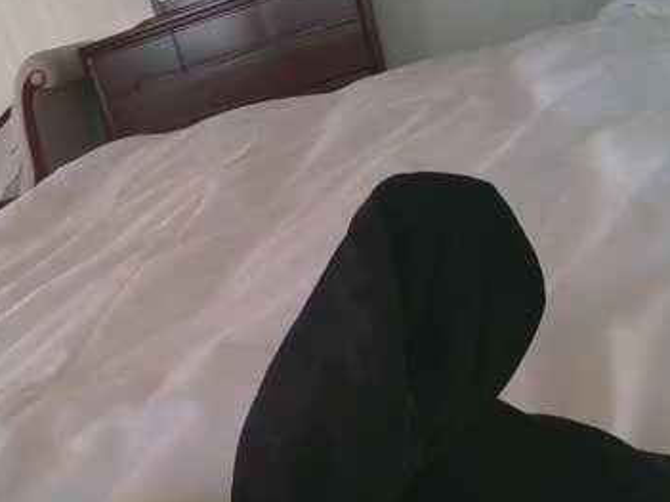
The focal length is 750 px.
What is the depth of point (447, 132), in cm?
79.8
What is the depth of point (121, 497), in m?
0.362
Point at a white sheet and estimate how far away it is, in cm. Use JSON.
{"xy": [46, 382], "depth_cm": 50.2}
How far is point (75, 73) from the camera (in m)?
2.996
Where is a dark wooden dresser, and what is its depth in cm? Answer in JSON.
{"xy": [289, 35], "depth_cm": 283.9}
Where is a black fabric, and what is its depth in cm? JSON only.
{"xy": [365, 459], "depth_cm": 18.0}
